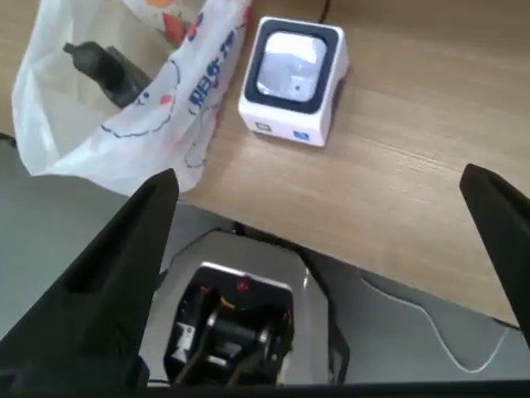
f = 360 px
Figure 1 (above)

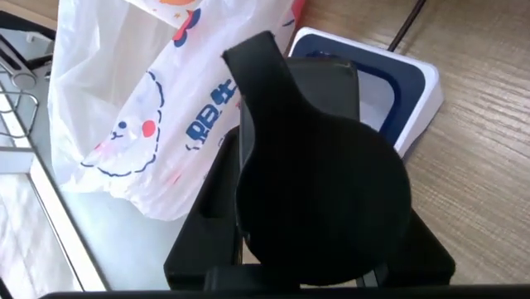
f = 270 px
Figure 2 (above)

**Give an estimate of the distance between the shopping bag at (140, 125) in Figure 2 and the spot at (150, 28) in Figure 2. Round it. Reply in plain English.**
Straight-line distance, the shopping bag at (140, 125) in Figure 2 to the spot at (150, 28) in Figure 2: 13 cm.

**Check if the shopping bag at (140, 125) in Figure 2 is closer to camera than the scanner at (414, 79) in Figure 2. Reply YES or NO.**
NO

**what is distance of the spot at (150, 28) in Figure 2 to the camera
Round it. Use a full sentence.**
The camera's distance to the spot at (150, 28) in Figure 2 comes out to 28 cm.

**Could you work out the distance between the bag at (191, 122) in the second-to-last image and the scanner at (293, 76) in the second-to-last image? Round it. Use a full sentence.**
As the crow flies, the bag at (191, 122) in the second-to-last image to the scanner at (293, 76) in the second-to-last image is 12 cm.

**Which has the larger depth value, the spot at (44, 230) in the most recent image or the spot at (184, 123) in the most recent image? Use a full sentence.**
Of the spot at (44, 230) in the most recent image and the spot at (184, 123) in the most recent image, the one farther from the camera is the spot at (44, 230) in the most recent image.

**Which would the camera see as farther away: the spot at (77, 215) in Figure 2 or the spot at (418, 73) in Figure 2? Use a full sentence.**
Between the spot at (418, 73) in Figure 2 and the spot at (77, 215) in Figure 2, the one that lies farther from the camera is the spot at (77, 215) in Figure 2.

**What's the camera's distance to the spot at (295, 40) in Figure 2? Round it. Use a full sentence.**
The distance from the camera to the spot at (295, 40) in Figure 2 is 19 cm.

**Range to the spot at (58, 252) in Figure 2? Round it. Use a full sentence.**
The spot at (58, 252) in Figure 2 lies at roughly 205 cm from the camera.

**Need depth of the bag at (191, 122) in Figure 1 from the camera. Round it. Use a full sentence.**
The camera sees the bag at (191, 122) in Figure 1 at a depth of 40 cm.

